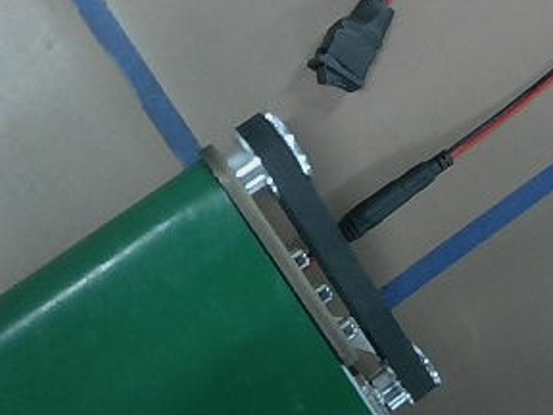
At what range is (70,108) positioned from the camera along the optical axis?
0.335 m

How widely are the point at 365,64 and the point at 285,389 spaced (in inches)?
5.01

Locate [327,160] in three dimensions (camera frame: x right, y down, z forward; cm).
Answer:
(2.0, -1.9, 35.2)

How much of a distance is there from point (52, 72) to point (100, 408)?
0.418 feet

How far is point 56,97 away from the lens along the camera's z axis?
333 mm

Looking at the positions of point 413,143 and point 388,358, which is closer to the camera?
point 388,358

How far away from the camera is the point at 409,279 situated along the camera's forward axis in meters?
0.363

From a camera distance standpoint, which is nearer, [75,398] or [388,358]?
[75,398]

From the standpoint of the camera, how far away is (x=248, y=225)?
27.7 cm

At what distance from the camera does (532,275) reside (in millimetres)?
372

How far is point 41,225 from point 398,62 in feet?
0.496

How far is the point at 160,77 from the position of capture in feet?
1.110

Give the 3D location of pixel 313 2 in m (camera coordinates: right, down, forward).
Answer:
(0.015, -0.080, 0.345)

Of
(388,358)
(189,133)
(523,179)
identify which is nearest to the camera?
(388,358)

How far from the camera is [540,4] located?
360 mm

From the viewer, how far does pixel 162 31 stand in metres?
0.337

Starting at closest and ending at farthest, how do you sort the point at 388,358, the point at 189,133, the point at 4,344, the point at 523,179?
the point at 4,344 → the point at 388,358 → the point at 189,133 → the point at 523,179

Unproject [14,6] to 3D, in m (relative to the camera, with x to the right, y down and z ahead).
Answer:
(-0.095, -0.073, 0.328)

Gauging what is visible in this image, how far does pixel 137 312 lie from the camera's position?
0.274 metres

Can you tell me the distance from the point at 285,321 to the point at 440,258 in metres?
0.105

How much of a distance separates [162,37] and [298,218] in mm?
99

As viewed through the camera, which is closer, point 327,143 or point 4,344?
point 4,344

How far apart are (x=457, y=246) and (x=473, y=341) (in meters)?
0.040
